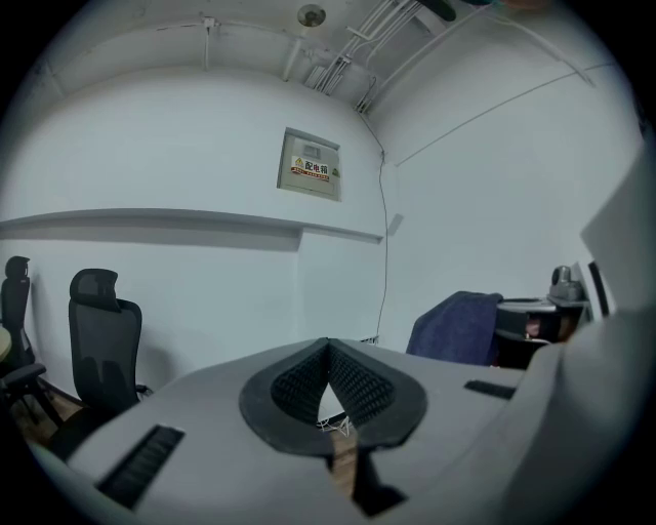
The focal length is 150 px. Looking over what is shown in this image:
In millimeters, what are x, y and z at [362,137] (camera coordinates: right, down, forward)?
(329, -1184, 1214)

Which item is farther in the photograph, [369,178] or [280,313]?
[369,178]

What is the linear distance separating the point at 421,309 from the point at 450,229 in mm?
563

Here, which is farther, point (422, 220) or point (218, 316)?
point (422, 220)

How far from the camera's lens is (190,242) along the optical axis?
2.302 ft

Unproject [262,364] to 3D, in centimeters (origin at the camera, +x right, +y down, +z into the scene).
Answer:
(-3.4, 5.3, 6.9)

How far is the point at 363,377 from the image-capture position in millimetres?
69

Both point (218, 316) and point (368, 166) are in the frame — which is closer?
point (218, 316)

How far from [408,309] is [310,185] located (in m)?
1.12

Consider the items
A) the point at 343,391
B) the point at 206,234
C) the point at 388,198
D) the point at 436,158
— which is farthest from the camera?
the point at 388,198

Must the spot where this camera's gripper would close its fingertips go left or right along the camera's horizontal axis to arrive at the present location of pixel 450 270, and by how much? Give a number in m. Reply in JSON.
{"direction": "right", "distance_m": 0.749}

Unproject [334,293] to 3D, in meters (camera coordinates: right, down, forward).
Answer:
(0.047, 0.206, 1.011)

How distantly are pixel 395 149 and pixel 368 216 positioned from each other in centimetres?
73.4

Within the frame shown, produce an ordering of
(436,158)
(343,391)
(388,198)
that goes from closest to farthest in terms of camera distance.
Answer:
(343,391), (436,158), (388,198)

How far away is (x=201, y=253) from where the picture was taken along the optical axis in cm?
73.1

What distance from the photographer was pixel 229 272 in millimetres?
801

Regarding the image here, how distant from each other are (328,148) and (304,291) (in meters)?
1.11

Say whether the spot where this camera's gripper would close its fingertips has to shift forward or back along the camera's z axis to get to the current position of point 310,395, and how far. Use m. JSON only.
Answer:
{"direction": "back", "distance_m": 0.031}

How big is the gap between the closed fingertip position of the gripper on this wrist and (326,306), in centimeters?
89.9

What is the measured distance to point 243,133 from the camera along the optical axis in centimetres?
72.8

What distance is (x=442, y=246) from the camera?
85.6 cm

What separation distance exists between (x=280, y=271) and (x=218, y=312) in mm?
440

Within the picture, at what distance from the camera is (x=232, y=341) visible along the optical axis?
2.534ft

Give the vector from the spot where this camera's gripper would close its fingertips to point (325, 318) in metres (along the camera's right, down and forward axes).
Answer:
(-0.022, 0.308, 0.860)

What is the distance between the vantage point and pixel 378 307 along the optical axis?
1.19 metres

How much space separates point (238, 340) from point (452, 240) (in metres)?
1.44

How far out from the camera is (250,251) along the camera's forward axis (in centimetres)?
86.6
